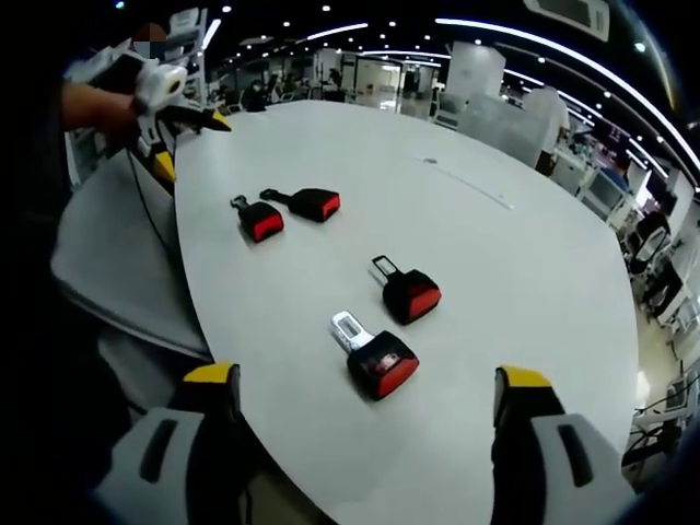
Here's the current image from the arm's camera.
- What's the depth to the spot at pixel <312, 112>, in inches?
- 41.6 inches
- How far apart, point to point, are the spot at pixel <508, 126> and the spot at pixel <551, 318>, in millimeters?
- 1024 millimeters
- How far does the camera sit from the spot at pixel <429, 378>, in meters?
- 0.192 meters
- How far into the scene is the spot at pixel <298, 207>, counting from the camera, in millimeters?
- 337 millimeters
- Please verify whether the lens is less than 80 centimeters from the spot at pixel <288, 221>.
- Yep
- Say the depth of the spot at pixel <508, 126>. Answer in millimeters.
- 776 millimeters
